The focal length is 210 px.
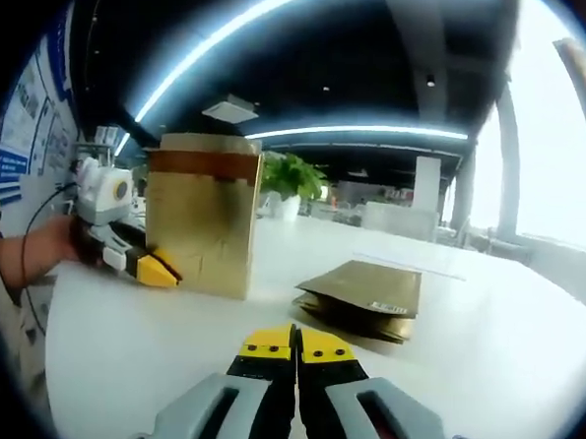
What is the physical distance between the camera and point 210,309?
180 millimetres

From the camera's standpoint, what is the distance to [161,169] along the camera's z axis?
0.184 metres

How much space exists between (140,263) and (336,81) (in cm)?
347.3

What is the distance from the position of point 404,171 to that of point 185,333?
6257 millimetres

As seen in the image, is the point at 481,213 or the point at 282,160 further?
the point at 481,213

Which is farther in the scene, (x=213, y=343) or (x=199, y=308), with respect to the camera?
(x=199, y=308)

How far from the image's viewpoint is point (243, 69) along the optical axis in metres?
2.619

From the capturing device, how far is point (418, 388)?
0.089m

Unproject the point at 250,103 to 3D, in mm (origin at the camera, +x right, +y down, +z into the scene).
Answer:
(-872, -2331, 3708)

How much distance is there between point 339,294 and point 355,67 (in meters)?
3.162

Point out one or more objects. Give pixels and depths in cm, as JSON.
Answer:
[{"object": "white table", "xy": [452, 357], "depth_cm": 11.2}, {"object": "mask box", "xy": [201, 216], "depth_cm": 19.5}]

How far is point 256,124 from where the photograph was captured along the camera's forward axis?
4.627 meters

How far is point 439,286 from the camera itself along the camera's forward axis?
293mm

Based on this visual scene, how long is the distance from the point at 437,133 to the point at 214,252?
463.1cm

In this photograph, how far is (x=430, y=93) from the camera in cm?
229.4

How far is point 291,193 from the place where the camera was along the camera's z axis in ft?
3.037

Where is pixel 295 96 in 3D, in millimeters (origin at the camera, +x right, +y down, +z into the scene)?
(30, -2247, 3372)

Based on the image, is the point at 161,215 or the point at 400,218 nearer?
the point at 161,215
